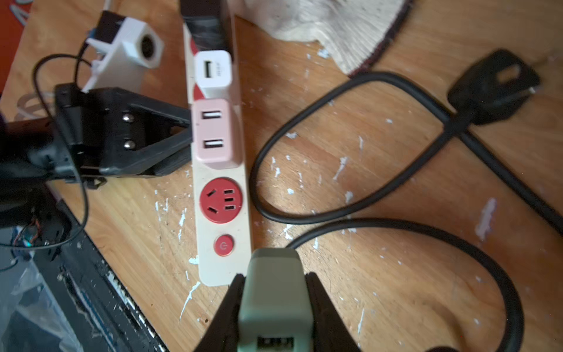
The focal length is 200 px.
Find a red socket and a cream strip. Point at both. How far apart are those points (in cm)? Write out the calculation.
Red socket: pixel (221, 201), depth ≈ 16.7 cm
Cream strip: pixel (210, 265), depth ≈ 17.1 cm
Offset across the image ≈ 5.4 cm
Depth offset = 17.1 - 16.7 = 0.4 cm
Distance = sqrt(offset across the image^2 + depth offset^2) = sqrt(5.4^2 + 0.4^2) = 5.4 cm
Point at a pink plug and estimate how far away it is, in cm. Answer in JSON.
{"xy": [213, 134], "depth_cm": 13.1}
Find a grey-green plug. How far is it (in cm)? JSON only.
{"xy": [274, 292], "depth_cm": 7.2}
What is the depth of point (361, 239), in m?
0.164
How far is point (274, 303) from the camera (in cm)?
6.7
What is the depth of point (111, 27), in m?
0.184
